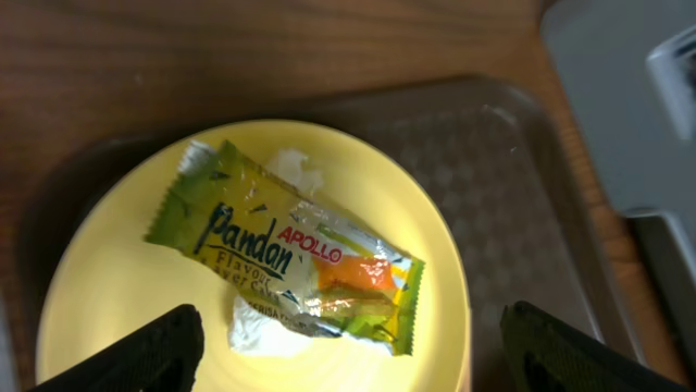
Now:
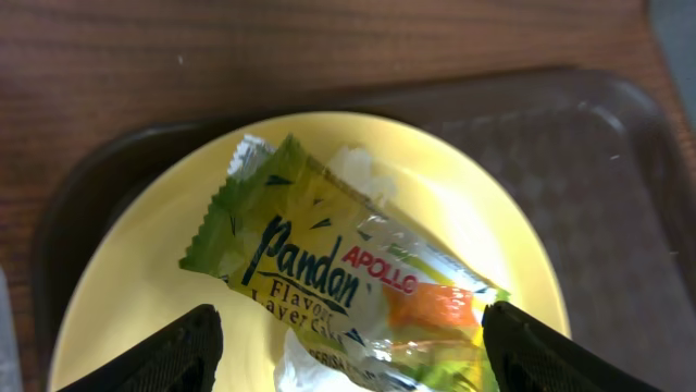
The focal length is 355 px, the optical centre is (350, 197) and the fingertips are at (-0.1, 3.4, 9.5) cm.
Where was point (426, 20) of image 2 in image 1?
[352, 40]
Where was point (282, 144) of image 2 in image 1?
[220, 147]
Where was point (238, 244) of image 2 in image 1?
[189, 224]
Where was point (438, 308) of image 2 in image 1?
[361, 274]
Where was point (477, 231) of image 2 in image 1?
[394, 212]
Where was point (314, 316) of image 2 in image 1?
[254, 278]
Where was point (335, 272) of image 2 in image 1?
[272, 246]
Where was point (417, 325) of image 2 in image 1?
[342, 287]
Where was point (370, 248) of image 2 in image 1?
[301, 228]
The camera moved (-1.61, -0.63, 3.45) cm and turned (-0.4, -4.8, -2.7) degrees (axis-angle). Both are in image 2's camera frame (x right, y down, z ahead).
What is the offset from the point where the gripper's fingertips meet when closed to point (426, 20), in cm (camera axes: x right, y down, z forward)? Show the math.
Same point in image 1: (352, 40)
Lens distortion: small
Without the rotation = (352, 40) rotated by (0.4, 4.8, 2.7) degrees = (389, 37)
Disparity in x = 389 - 426 = -37 px
Pixels from centre = 389 - 350 = 39 px
Depth = (focal length × move right - pixels from centre × move ahead) / disparity = (355 × (-1.61) - 39 × 3.45) / (-37) = (-571.55 - 134.55) / (-37) = -706.1 / (-37) = 19.1 cm
Right of the camera = (x - centre x) × depth / focal length = (426 - 350) × 19.1 / 355 = 4.1 cm
Down from the camera = (y - centre y) × depth / focal length = (20 - 197) × 19.1 / 355 = -9.5 cm
From the fingertips = (right, down, depth) - fingertips = (4.1, -9.5, 19.1) - (-0.1, 3.4, 9.5) = (4.2, -12.9, 9.6) cm
Between the fingers? no
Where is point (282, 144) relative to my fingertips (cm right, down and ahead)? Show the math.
Same point in image 1: (220, 147)
Lens distortion: small
Without the rotation = (220, 147) rotated by (0.4, 4.8, 2.7) degrees = (255, 141)
Disparity in x = 255 - 282 = -27 px
Pixels from centre = 255 - 350 = -95 px
Depth = (focal length × move right - pixels from centre × move ahead) / disparity = (355 × (-1.61) - (-95) × 3.45) / (-27) = (-571.55 - (-327.75)) / (-27) = -243.8 / (-27) = 9.0 cm
Right of the camera = (x - centre x) × depth / focal length = (282 - 350) × 9.0 / 355 = -1.7 cm
Down from the camera = (y - centre y) × depth / focal length = (144 - 197) × 9.0 / 355 = -1.3 cm
From the fingertips = (right, down, depth) - fingertips = (-1.7, -1.3, 9.0) - (-0.1, 3.4, 9.5) = (-1.6, -4.7, -0.5) cm
Between the fingers? no
